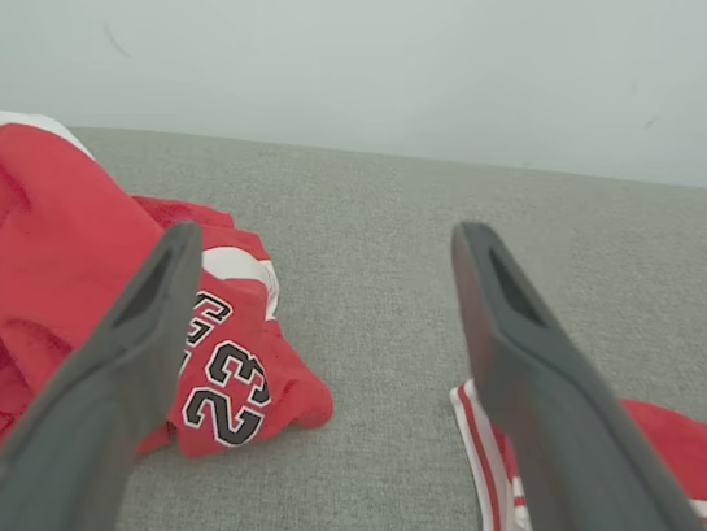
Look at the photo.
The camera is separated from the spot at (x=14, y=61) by 61.3 cm.
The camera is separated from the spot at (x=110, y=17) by 58.9 cm.
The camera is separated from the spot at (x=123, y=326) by 8.4 cm.
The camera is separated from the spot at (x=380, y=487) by 26.9 cm.
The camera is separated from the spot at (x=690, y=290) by 39.7 cm.
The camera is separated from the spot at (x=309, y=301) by 34.1 cm.
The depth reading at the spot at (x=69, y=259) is 22.8 cm.
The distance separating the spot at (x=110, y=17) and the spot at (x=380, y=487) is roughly 52.5 cm.
